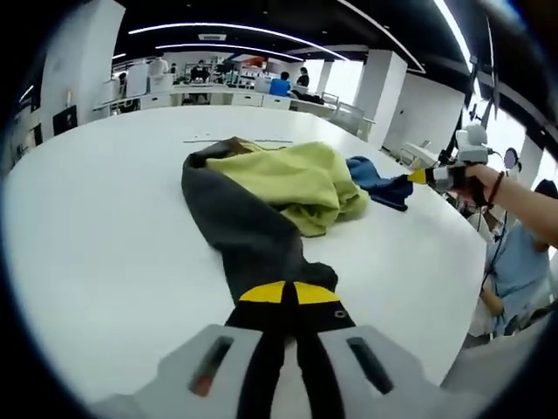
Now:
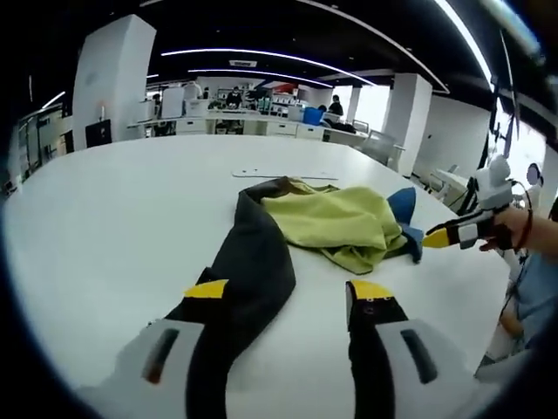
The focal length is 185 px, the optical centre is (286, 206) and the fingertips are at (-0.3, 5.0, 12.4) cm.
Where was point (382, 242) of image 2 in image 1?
[333, 200]
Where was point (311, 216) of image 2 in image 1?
[256, 173]
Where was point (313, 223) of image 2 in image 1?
[258, 180]
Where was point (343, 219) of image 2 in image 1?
[290, 176]
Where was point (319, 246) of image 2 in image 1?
[265, 203]
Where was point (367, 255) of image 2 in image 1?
[317, 214]
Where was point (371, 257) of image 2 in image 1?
[322, 217]
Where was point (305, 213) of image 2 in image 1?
[250, 171]
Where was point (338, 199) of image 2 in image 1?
[285, 156]
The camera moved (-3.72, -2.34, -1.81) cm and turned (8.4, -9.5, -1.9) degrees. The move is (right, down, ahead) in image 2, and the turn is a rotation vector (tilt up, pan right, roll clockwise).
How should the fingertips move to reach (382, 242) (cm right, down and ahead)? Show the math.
Same point in image 1: (333, 200)
Lens distortion: too large to triangulate
Depth by eye ≈ 22.1 cm
Right of the camera ≈ 12.8 cm
Down from the camera ≈ 4.7 cm
From the fingertips = (right, down, depth) - fingertips = (12.8, 4.7, 22.1) - (-0.3, 5.0, 12.4) = (13.1, -0.3, 9.7) cm
Between the fingers? no
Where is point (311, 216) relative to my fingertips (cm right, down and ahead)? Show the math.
Same point in image 1: (256, 173)
Lens distortion: small
Corrected for the turn = (256, 173) rotated by (-8.4, 9.5, 1.9) degrees = (288, 200)
Disparity in x = 288 - 311 = -23 px
Pixels from centre = 288 - 286 = 2 px
Depth = (focal length · move right - pixels from centre · move ahead) / disparity = (185 · (-3.72) - 2 · (-1.81)) / (-23) = (-688.2 - (-3.62)) / (-23) = -684.58 / (-23) = 29.8 cm
Right of the camera = (x - centre x) · depth / focal length = (311 - 286) · 29.8 / 185 = 4.0 cm
Down from the camera = (y - centre y) · depth / focal length = (216 - 206) · 29.8 / 185 = 1.6 cm
From the fingertips = (right, down, depth) - fingertips = (4.0, 1.6, 29.8) - (-0.3, 5.0, 12.4) = (4.3, -3.4, 17.4) cm
Between the fingers? no
